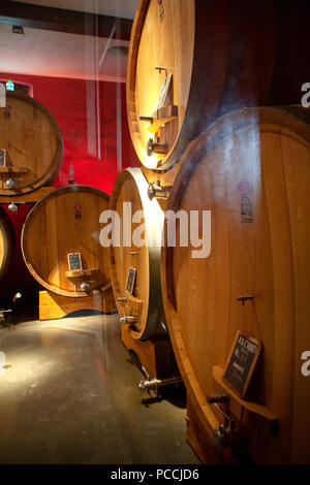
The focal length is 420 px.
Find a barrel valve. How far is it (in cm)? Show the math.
Pixel: (226, 429)
Endpoints: (218, 395), (227, 446)
Size in pixels = √((227 − 218)² + (446 − 395)²) = 52 px
Physical size ≈ 24.3 cm
Distance from the camera = focal length × physical size / size in pixels = 420 × 24.3 / 52 = 196.3 cm
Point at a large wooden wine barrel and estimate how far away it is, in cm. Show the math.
Pixel: (136, 255)
Endpoints: (132, 168), (141, 337)
Size in pixels = √((141 − 132)² + (337 − 168)²) = 169 px
Physical size ≈ 136.9 cm
Distance from the camera = focal length × physical size / size in pixels = 420 × 136.9 / 169 = 340.2 cm
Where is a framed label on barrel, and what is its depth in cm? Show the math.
Pixel: (242, 362)
Endpoints: (237, 392), (248, 334)
Size in pixels = √((248 − 237)² + (392 − 334)²) = 59 px
Physical size ≈ 26.8 cm
Distance from the camera = focal length × physical size / size in pixels = 420 × 26.8 / 59 = 190.8 cm
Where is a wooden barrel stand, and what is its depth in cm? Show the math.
Pixel: (152, 353)
Endpoints: (121, 327), (178, 374)
Size in pixels = √((178 − 121)² + (374 − 327)²) = 74 px
Physical size ≈ 59.5 cm
Distance from the camera = focal length × physical size / size in pixels = 420 × 59.5 / 74 = 337.7 cm
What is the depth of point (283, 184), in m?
1.71
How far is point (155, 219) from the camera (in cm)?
310.1
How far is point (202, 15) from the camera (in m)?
2.19
